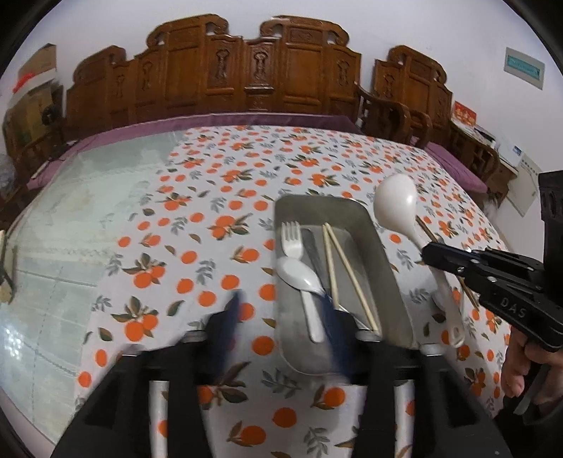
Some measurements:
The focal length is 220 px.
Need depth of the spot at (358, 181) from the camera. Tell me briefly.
Close to 425 millimeters.
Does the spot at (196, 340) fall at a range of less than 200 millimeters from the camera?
Yep
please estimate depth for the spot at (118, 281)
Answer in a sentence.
The depth is 219 millimeters.
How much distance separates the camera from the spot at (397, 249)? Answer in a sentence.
I'd say 300 millimeters.
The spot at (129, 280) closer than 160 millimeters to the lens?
Nope
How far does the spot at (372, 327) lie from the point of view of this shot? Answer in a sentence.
It's about 208 millimeters away.
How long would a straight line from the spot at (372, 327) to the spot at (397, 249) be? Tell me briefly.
Roughly 143 millimeters.
